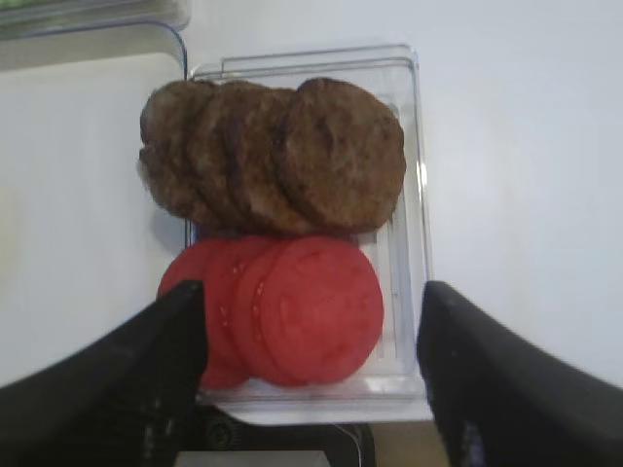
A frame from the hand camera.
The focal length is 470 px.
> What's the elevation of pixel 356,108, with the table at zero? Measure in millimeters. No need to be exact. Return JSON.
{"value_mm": 37}
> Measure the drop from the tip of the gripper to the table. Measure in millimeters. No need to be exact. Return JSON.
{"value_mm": 176}
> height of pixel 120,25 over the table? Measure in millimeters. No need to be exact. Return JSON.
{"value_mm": 27}
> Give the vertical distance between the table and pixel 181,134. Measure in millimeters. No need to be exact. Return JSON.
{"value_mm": 70}
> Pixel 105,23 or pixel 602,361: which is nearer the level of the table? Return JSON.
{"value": "pixel 602,361"}
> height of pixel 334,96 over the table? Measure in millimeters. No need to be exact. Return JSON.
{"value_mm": 47}
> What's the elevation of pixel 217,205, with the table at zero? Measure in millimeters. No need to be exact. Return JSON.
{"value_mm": 60}
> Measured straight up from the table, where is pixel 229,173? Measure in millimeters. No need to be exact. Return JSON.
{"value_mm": 67}
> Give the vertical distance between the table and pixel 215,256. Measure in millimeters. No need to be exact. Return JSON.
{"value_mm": 52}
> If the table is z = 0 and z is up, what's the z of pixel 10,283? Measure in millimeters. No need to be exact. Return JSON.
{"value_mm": 0}
